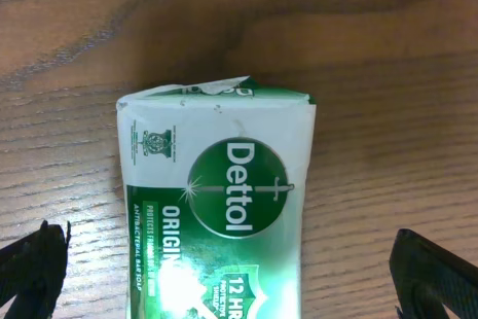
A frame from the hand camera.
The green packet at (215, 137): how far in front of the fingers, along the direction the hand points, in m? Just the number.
0.009
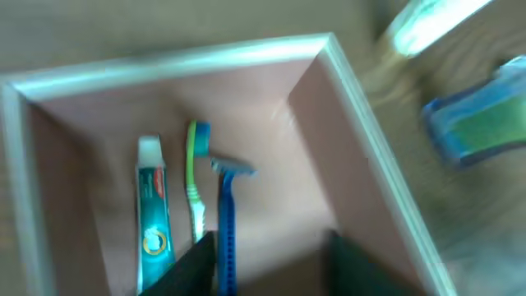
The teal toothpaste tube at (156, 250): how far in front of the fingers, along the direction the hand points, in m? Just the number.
0.064
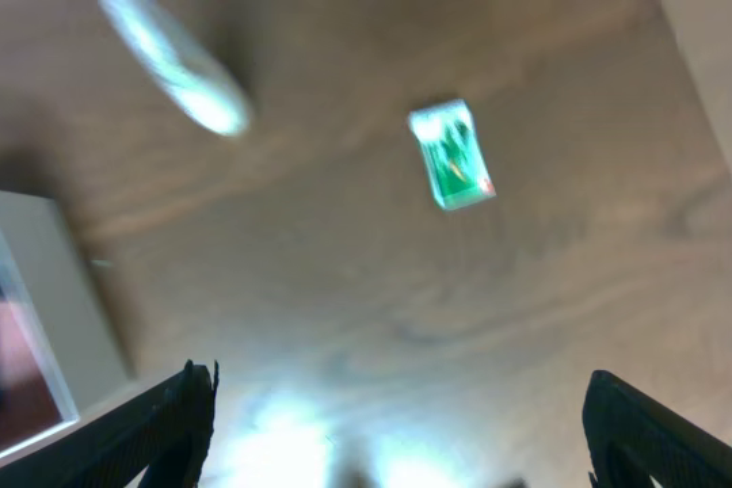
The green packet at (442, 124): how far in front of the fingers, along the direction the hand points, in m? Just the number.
0.352
